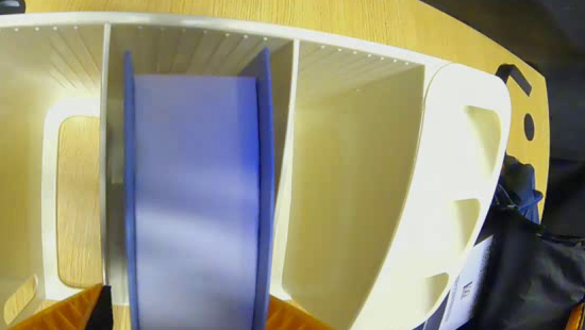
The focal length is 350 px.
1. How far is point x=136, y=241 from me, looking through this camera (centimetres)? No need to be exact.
Maybe 7 cm.
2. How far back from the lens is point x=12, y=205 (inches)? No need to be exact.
Close to 6 in.
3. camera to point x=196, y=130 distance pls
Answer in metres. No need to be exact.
Depth: 0.07 m.
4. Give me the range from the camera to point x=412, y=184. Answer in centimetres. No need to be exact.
About 18 cm.
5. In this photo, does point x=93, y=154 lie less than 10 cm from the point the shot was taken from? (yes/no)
no
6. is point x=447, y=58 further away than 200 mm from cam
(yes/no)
yes
